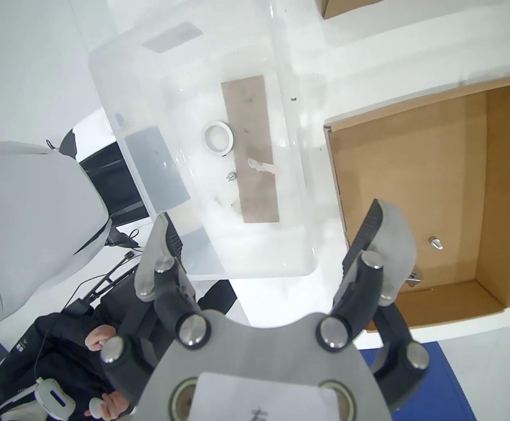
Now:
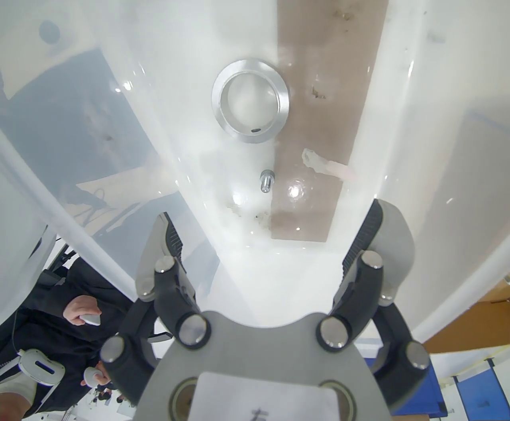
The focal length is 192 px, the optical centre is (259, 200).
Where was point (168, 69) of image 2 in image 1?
[183, 128]
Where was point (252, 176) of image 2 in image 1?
[224, 177]
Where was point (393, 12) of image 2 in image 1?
[268, 94]
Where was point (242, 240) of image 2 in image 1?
[226, 227]
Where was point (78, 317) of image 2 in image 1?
[97, 342]
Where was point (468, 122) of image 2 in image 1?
[325, 132]
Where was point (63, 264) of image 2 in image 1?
[92, 302]
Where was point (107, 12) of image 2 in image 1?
[160, 108]
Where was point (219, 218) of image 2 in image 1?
[210, 209]
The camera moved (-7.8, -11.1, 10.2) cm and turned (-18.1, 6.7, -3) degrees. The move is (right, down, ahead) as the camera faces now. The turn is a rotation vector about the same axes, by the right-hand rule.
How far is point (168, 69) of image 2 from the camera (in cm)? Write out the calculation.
In image 1: (183, 128)
Lens distortion: too large to triangulate
Depth ≈ 12.1 cm
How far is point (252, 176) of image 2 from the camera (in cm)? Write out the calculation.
In image 1: (224, 177)
Lens distortion: small
With the camera's turn undone = (224, 177) rotated by (18.1, -6.7, 3) degrees = (198, 106)
Disparity in y = 106 - 176 = -70 px
Pixels from centre = 106 - 200 = -94 px
Depth = (focal length · move down - pixels from centre · move ahead) / disparity = (192 · (-11.1) - (-94) · 10.2) / (-70) = (-2131.2 - (-958.8)) / (-70) = -1172.4 / (-70) = 16.7 cm
